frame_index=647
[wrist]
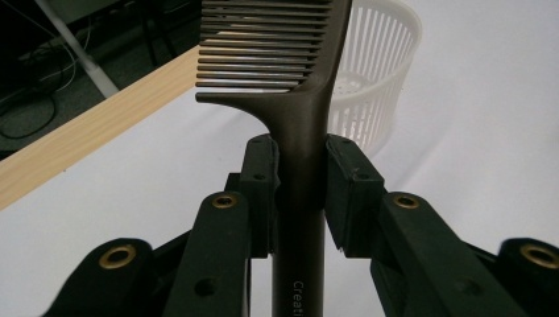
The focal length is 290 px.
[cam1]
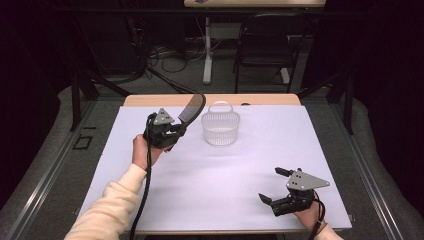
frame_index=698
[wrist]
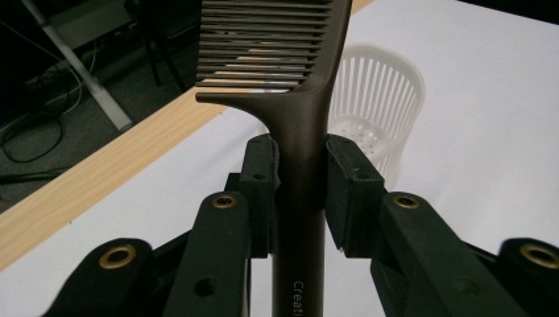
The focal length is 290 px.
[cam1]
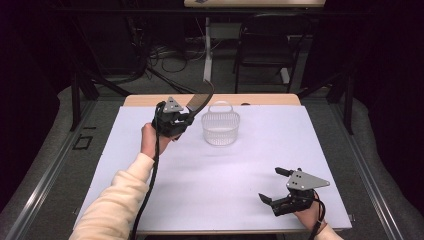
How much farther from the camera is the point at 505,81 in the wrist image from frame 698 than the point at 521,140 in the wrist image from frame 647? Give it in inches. 3.0 inches
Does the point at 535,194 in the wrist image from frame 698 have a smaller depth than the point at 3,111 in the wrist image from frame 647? yes
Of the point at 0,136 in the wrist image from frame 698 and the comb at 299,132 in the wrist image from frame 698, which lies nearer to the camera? the comb at 299,132 in the wrist image from frame 698
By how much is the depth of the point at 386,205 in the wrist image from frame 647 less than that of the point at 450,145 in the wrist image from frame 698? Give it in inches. 8.7 inches
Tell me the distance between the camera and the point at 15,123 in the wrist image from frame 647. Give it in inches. around 51.5 inches
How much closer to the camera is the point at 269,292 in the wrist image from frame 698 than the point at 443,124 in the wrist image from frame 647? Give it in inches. 1.9 inches
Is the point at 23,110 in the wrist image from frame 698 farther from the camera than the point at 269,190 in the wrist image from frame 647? yes
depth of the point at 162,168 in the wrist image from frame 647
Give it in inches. around 11.0 inches
